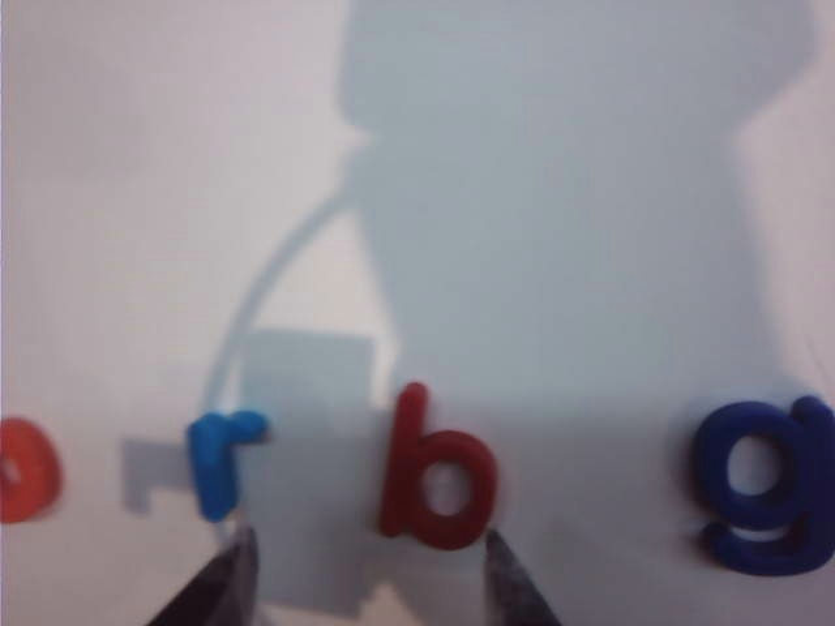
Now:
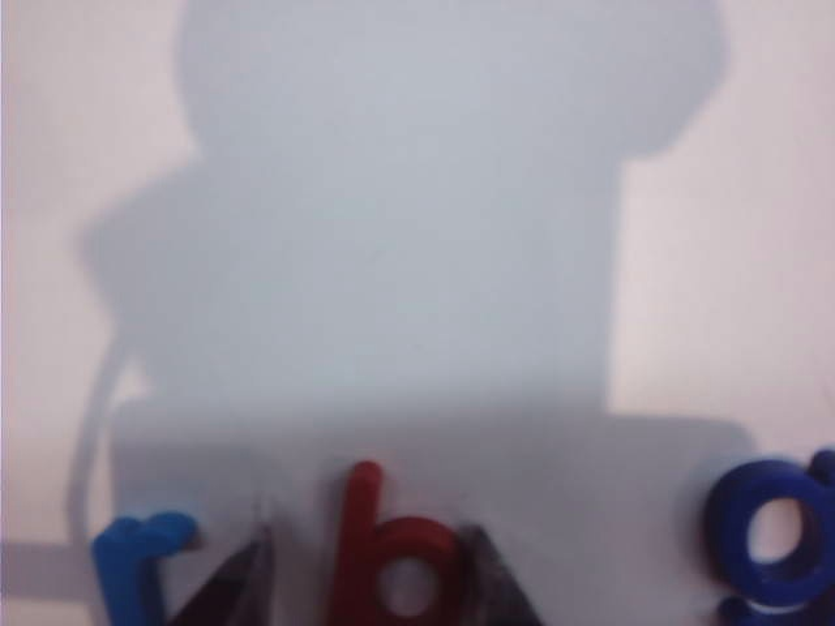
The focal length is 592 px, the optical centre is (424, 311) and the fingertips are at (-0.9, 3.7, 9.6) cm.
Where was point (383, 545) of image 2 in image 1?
[426, 451]
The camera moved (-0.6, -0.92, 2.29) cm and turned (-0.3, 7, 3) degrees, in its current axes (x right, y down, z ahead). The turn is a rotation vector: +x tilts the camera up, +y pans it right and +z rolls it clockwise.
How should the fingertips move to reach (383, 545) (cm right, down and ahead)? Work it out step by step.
In image 1: (426, 451)
Lens distortion: small
Without the rotation = (426, 451) rotated by (0.3, -7, -3) degrees = (361, 450)
Disparity in y = 450 - 545 = -95 px
Pixels from centre = 450 - 311 = 139 px
Depth = (focal length * move down - pixels from centre * move ahead) / disparity = (592 * (-0.92) - 139 * 2.29) / (-95) = (-544.64 - 318.31) / (-95) = -862.95 / (-95) = 9.1 cm
Right of the camera = (x - centre x) * depth / focal length = (383 - 424) * 9.1 / 592 = -0.6 cm
Down from the camera = (y - centre y) * depth / focal length = (545 - 311) * 9.1 / 592 = 3.6 cm
Offset = (right, down, depth) - fingertips = (-0.6, 3.6, 9.1) - (-0.9, 3.7, 9.6) = (0.3, -0.1, -0.5) cm
Is that point where the fingertips would close? yes
